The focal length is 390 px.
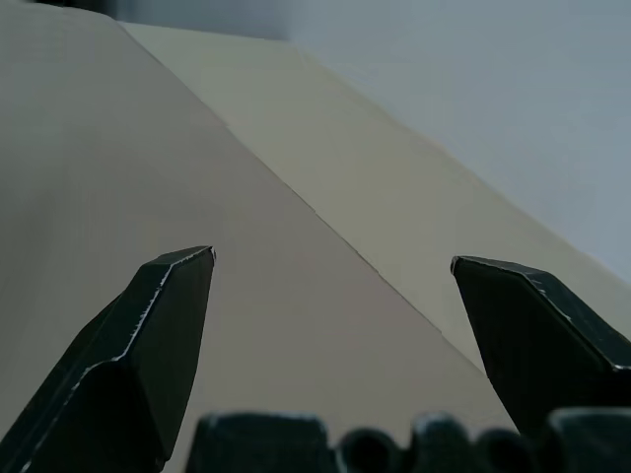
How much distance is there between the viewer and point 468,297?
0.312 feet

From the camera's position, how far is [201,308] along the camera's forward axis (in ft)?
0.302

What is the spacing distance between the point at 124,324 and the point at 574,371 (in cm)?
7.2

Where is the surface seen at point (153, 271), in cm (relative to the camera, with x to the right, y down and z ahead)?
(-3.0, 0.7, 7.4)

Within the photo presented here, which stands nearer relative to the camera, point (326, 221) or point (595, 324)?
point (595, 324)

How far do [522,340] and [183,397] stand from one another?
0.066 metres

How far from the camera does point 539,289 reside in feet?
0.230

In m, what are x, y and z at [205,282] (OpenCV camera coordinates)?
(-0.026, 0.011, 0.097)

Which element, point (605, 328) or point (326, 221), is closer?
point (605, 328)

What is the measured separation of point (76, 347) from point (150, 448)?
21 millimetres

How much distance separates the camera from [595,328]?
0.062 m

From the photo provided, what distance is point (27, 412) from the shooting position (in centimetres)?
5.4

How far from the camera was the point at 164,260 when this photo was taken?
81 mm

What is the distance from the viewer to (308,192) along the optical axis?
0.421 metres

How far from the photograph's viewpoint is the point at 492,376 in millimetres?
83

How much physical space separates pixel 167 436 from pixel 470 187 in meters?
0.619

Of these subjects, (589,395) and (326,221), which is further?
(326,221)

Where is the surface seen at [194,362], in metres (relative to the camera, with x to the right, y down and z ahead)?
(-0.026, 0.028, 0.085)

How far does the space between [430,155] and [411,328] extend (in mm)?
429

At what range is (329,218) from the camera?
399 millimetres
